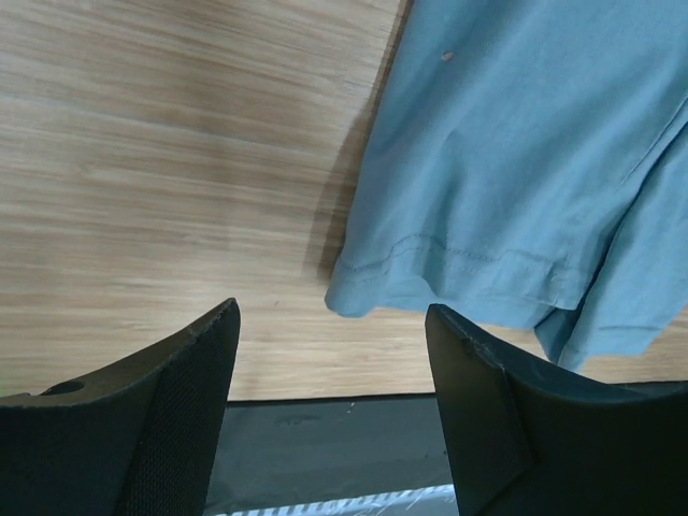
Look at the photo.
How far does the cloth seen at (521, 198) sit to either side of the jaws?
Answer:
3.2 inches to the right
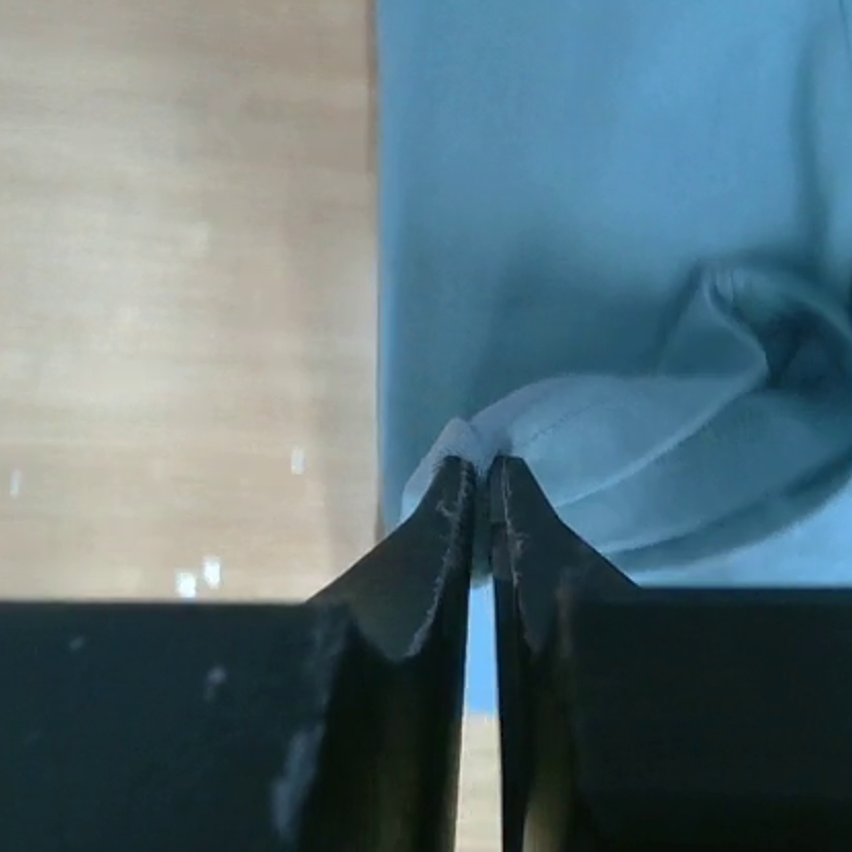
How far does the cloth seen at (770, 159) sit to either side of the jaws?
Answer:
2.7 inches to the right
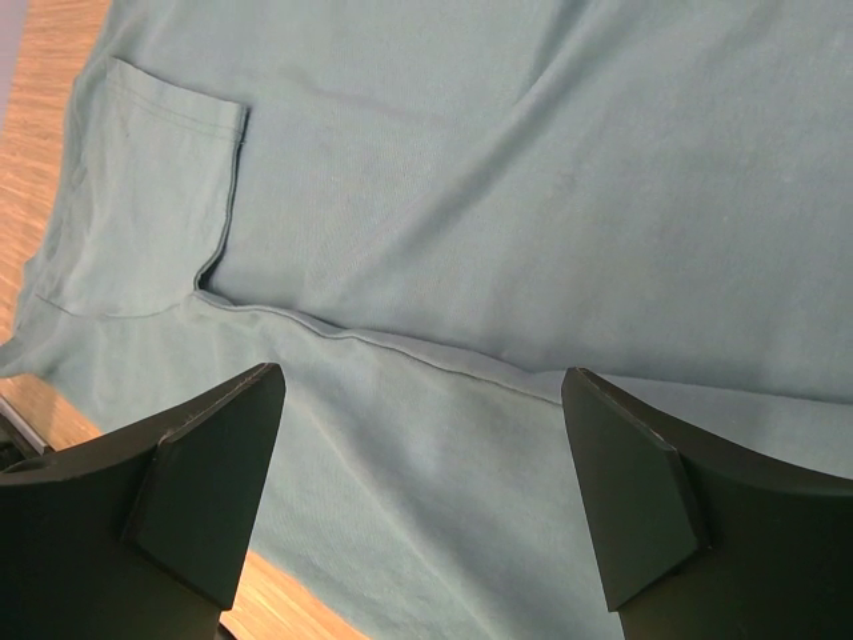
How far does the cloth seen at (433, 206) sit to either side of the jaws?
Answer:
0.2 inches to the right
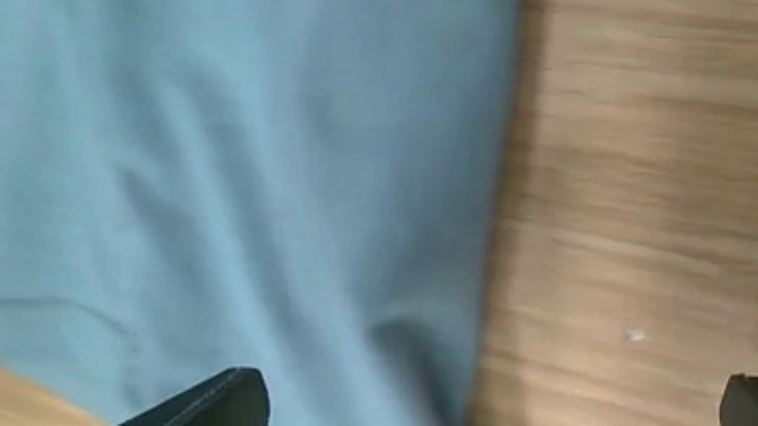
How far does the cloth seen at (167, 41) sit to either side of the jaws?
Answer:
3.1 inches to the left
